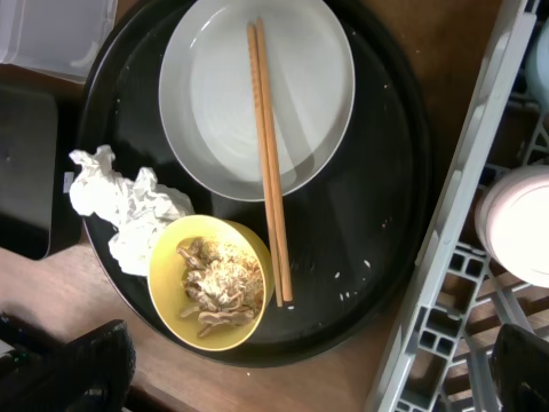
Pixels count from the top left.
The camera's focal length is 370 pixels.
Looking through the camera, the yellow bowl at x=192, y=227 is about 33.5 centimeters away.
Relative to the jaws, the side-to-side position of the white plate at x=205, y=86 is 9.9 centimeters left.
The remaining forward travel before the fingers are even with the white plate at x=205, y=86 is 29.3 centimeters.
To bring the tool in line with the yellow bowl, nudge it left.
